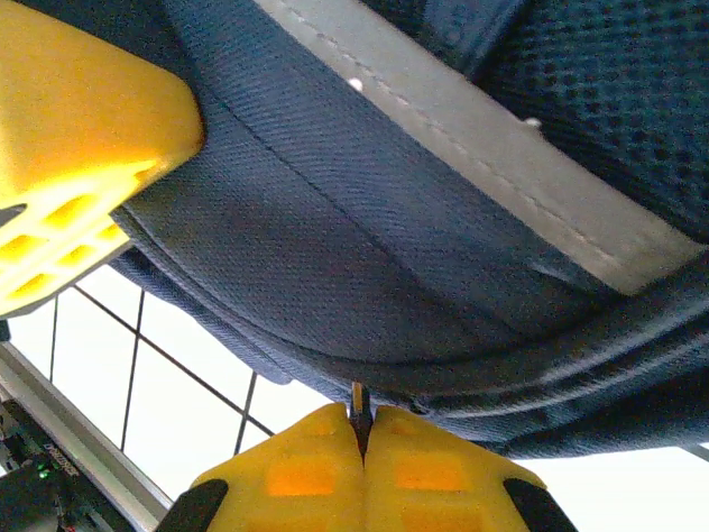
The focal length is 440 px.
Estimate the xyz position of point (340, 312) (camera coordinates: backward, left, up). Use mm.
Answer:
(-97, 3, -10)

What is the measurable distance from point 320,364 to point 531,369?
0.05 meters

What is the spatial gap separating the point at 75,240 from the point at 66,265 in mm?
13

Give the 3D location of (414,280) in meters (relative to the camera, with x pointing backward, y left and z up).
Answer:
(-0.091, -0.012, -0.003)

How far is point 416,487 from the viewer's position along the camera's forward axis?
0.203 feet

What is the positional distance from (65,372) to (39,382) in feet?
0.17

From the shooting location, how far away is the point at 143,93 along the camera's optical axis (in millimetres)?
86

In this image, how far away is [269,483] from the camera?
0.07 metres

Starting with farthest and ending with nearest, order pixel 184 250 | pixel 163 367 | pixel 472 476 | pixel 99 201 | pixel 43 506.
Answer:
pixel 43 506, pixel 163 367, pixel 184 250, pixel 99 201, pixel 472 476

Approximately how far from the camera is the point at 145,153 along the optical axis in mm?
84

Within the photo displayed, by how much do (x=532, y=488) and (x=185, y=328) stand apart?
23.7 centimetres

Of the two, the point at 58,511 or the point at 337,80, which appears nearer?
the point at 337,80

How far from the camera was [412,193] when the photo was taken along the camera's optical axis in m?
0.08

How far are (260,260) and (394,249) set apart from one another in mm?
31

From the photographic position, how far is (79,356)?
0.33 m

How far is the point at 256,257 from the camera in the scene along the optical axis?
0.10 m

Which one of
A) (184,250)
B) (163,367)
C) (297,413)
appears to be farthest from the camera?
(163,367)

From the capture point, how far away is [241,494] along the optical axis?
60 millimetres

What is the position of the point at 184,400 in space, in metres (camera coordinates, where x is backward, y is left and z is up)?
(-0.271, 0.105, -0.083)

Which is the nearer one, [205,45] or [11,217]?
[11,217]

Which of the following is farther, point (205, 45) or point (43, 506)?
point (43, 506)

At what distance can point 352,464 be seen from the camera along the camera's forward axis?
67mm

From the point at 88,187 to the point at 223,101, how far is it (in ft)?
0.11
